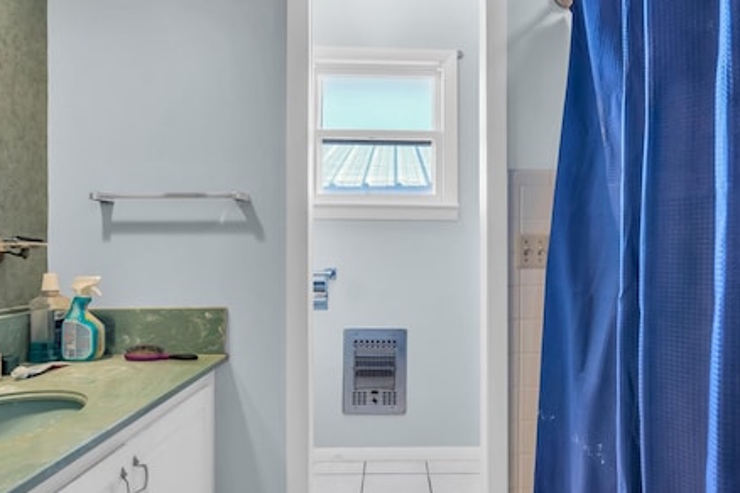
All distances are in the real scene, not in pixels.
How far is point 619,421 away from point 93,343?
1497 mm

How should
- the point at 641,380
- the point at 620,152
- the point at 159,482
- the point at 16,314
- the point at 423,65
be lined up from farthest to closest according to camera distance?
1. the point at 423,65
2. the point at 16,314
3. the point at 159,482
4. the point at 620,152
5. the point at 641,380

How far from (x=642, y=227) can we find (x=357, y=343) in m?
1.86

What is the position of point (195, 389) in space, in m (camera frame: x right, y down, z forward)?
(-0.52, 0.43, 1.44)

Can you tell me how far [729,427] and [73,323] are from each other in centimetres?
167

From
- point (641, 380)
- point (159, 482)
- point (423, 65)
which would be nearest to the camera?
point (641, 380)

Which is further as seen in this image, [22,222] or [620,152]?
[22,222]

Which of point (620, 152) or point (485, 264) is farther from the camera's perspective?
point (485, 264)

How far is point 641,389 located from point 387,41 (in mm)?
2177

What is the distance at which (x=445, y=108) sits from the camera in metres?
2.40

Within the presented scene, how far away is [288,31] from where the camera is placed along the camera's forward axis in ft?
5.24

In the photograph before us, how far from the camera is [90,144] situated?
5.40 ft

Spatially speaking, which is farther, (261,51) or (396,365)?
(396,365)

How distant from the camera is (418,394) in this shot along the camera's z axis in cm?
243

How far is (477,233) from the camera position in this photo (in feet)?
7.85

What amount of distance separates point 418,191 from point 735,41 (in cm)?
190

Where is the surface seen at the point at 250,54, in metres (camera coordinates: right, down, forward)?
(-0.41, -0.68, 1.62)

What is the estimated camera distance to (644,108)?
2.63 ft

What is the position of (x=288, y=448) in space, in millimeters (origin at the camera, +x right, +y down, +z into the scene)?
(-270, 694, 1602)

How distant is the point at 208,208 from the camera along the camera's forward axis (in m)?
1.63

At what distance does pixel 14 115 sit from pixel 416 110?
1697 millimetres

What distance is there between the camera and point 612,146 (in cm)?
101

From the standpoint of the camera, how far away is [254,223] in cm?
163
